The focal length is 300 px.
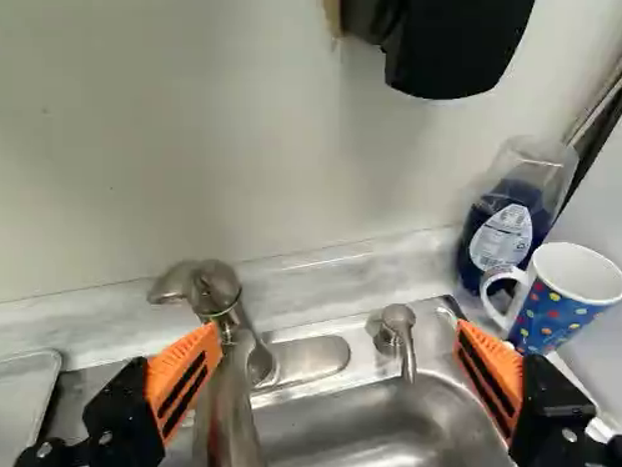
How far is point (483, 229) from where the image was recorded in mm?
352

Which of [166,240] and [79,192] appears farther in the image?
[166,240]

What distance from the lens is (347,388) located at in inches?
14.19

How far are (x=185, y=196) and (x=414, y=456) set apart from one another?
50.0 centimetres

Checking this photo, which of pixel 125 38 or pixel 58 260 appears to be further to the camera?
pixel 58 260

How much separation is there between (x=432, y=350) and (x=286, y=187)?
29.0cm

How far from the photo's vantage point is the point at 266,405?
350mm

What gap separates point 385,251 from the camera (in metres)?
0.411

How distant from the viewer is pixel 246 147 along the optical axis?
1.011ft

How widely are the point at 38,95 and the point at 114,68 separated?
0.210 ft

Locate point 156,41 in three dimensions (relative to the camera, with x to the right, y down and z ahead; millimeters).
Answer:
(-115, -143, 245)

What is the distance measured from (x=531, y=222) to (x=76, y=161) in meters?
0.459

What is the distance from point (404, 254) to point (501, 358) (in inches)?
11.62

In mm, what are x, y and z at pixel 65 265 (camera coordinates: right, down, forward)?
(-278, 38, 356)

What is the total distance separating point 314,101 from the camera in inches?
11.43

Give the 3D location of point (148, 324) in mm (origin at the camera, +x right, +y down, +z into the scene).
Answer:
(-216, 122, 404)

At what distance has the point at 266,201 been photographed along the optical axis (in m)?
0.351

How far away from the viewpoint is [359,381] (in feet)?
1.189

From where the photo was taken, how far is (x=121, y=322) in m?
0.395

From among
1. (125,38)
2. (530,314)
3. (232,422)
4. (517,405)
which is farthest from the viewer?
(530,314)

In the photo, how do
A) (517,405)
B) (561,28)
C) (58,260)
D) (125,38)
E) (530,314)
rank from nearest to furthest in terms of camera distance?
1. (517,405)
2. (125,38)
3. (561,28)
4. (530,314)
5. (58,260)

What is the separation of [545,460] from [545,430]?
0.051ft
